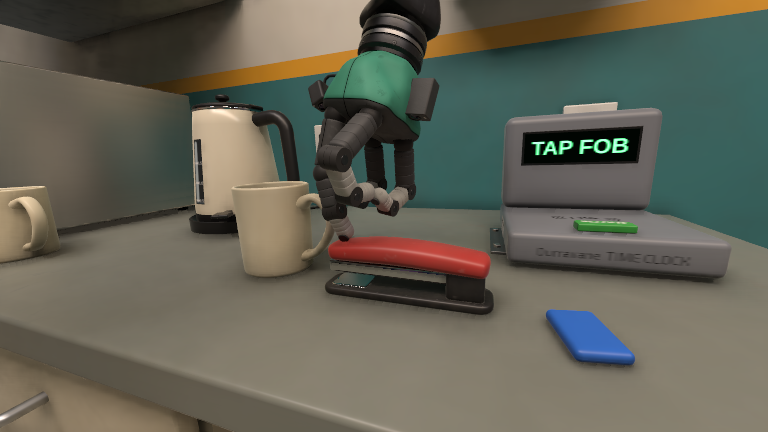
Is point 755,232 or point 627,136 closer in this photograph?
point 627,136

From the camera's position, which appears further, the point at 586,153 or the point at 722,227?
the point at 722,227

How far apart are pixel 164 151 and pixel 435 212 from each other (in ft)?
2.130

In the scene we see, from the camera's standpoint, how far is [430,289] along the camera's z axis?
25.2 centimetres

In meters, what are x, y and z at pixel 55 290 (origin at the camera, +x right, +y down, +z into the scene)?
(-0.335, 0.076, 0.296)

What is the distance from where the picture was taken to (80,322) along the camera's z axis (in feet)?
0.767

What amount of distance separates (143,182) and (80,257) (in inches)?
11.95

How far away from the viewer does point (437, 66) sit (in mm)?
608

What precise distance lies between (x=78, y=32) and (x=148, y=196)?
68.9 cm

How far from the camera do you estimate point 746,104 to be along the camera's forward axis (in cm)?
46.9

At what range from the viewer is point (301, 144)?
29.60 inches

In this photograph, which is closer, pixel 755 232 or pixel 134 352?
pixel 134 352

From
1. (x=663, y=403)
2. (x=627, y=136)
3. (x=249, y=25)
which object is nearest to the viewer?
(x=663, y=403)

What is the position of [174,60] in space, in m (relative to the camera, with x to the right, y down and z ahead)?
(-0.601, -0.446, 0.833)

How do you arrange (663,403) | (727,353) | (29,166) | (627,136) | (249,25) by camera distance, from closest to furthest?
(663,403), (727,353), (627,136), (29,166), (249,25)

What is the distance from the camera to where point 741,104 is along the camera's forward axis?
0.471 m

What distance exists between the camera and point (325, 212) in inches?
9.93

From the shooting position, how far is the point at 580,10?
1.685 feet

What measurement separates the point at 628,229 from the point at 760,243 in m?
0.465

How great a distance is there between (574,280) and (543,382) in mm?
156

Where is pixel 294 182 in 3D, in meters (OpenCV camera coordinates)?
(-0.109, -0.041, 0.353)

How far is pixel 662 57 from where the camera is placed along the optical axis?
0.490 meters

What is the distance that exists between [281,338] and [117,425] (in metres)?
0.200
